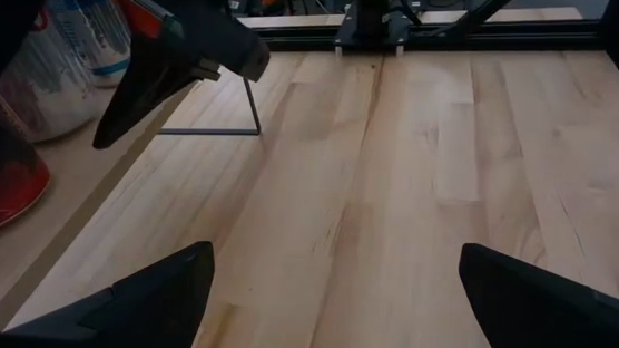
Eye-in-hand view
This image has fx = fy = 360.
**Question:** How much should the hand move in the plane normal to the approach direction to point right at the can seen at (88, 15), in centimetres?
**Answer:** Move the gripper 18.4 cm left and 9.5 cm up.

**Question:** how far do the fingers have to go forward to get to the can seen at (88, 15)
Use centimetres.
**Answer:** Something like 21.8 cm.

